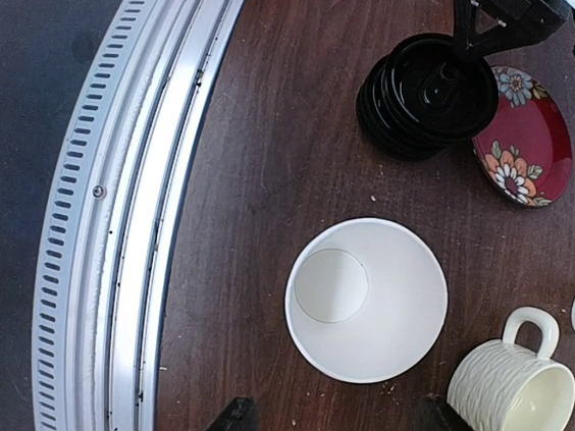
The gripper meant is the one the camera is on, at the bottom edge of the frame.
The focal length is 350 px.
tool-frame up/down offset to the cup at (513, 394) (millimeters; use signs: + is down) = +117
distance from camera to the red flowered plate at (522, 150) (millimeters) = 325
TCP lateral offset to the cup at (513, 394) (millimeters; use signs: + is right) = +138
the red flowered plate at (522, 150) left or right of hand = right
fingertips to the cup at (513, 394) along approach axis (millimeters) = 91
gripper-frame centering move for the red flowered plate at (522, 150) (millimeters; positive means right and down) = +202, -37
